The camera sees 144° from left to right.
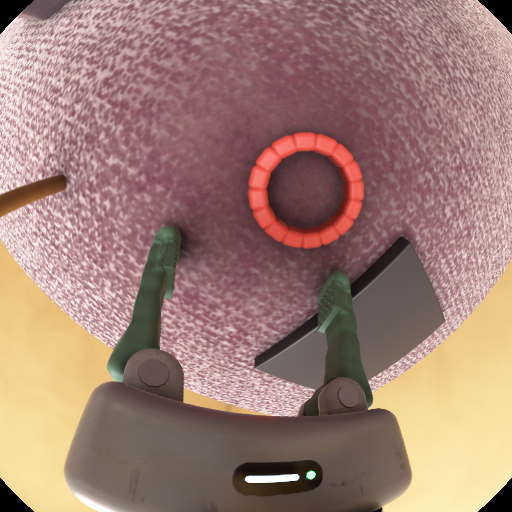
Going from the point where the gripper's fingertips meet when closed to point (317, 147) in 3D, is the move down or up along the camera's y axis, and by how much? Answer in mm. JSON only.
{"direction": "up", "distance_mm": 62}

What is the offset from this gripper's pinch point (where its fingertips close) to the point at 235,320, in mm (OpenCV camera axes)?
(-16, 45, 24)

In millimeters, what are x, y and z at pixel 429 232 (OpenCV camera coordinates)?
(140, -19, 122)

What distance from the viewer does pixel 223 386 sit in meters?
0.217

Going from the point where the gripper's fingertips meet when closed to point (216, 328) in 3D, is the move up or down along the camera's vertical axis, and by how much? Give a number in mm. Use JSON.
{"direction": "down", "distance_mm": 55}

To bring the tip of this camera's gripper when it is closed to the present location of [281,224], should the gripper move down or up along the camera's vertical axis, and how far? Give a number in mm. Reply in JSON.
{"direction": "up", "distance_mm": 25}

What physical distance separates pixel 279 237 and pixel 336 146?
6.0cm

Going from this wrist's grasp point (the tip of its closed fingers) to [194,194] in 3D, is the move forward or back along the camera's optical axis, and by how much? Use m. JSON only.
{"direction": "back", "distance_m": 0.022}

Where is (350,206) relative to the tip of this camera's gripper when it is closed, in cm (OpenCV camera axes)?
(5.4, -3.5, -3.1)

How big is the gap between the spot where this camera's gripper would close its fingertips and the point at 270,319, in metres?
0.052

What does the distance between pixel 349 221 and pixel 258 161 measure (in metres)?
0.061

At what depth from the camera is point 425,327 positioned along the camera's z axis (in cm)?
15.6

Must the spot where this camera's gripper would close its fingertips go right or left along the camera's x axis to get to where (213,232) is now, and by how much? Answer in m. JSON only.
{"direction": "left", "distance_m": 0.026}

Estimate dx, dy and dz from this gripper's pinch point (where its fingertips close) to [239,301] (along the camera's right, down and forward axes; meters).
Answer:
(-0.012, 0.027, 0.015)

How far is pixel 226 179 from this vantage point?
11.0cm

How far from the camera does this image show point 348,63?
7.3 cm

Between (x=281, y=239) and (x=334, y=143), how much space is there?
0.061m

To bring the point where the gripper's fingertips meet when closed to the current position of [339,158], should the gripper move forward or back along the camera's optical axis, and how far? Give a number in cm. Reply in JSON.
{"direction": "back", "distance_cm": 4.3}

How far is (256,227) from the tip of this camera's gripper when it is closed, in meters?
0.027

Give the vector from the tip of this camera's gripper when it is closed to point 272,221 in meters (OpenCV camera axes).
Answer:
(0.010, -0.026, -0.026)
